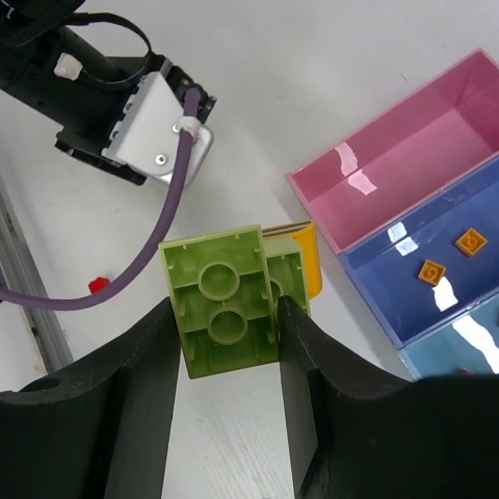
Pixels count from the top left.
What depth direction, closer to the camera or farther from it, takes the pink bin located at (x=473, y=111) to the lime-green two-stud plastic brick located at (x=216, y=272)?
Closer.

When the lime-green two-stud plastic brick located at (x=216, y=272) is moved to the pink bin located at (x=473, y=111), is the motion up or down in the image?
Up.

Is the lime-green two-stud plastic brick located at (x=216, y=272) narrow enough to fit between gripper fingers that open to 10mm?
No.

With the lime-green two-stud plastic brick located at (x=216, y=272) as the reference, is the pink bin located at (x=473, y=111) to its left or right in the image?
Right.

